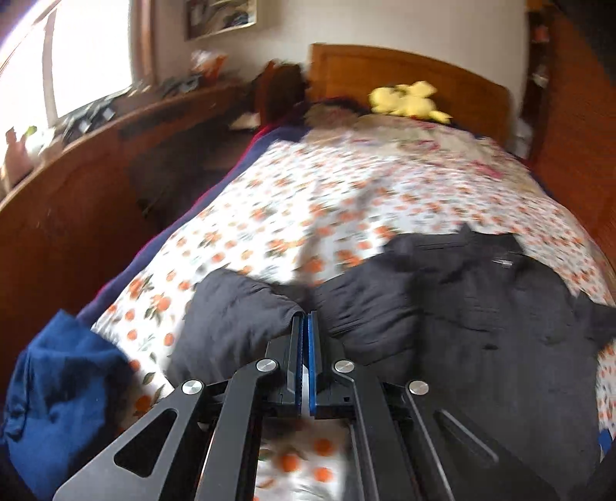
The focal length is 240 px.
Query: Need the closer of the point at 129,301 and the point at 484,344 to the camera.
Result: The point at 484,344.
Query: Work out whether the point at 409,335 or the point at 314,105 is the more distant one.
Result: The point at 314,105.
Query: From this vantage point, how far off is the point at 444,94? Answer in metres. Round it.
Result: 1.10 m.
